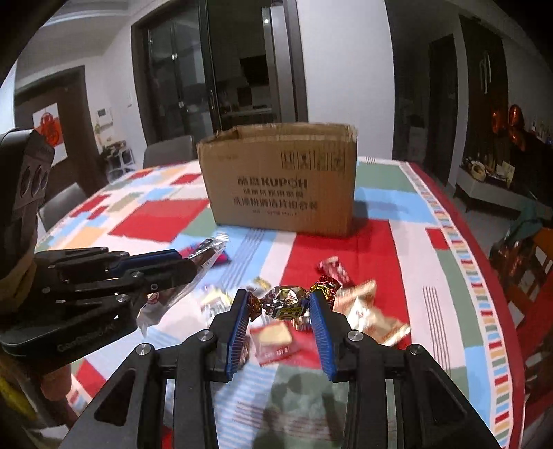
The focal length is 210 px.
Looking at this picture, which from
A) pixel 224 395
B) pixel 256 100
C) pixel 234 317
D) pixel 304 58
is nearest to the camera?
pixel 234 317

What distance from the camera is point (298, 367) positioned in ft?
0.564

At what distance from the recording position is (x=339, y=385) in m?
0.152

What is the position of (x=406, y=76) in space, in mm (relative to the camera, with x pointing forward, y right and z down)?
(2242, 2078, -2641)

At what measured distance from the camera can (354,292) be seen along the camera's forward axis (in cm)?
20.8

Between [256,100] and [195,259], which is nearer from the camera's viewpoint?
[195,259]

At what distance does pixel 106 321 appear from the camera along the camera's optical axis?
6.4cm

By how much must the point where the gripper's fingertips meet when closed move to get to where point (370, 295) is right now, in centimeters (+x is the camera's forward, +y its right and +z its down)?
(6.4, 8.9, 2.1)

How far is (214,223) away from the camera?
1.277 ft

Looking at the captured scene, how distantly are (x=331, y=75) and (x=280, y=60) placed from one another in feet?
1.481

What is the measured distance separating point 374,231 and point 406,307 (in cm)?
14.8

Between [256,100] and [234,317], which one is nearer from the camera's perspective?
[234,317]

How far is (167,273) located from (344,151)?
0.226 meters

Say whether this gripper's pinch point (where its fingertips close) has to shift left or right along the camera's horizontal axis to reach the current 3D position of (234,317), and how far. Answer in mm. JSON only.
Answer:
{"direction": "left", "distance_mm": 22}

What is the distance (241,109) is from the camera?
3.423 meters

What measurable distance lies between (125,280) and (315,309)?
10.6 cm

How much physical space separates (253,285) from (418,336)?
203mm

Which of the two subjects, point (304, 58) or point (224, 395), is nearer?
point (224, 395)

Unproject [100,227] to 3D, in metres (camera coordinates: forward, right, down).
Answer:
(0.457, -0.521, -0.031)

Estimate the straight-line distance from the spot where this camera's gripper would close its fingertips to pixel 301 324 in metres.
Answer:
0.089

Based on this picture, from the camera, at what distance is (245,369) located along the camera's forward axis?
0.569 ft

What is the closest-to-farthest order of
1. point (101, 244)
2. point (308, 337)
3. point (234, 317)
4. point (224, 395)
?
point (234, 317) < point (224, 395) < point (308, 337) < point (101, 244)

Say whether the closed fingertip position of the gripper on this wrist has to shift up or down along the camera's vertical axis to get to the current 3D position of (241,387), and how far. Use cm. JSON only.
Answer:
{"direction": "down", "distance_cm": 10.1}

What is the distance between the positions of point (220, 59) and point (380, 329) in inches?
165.82

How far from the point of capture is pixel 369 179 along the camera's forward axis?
502 millimetres

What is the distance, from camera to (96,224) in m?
0.475

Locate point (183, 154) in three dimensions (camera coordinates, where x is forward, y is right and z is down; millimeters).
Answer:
(878, -456, -395)
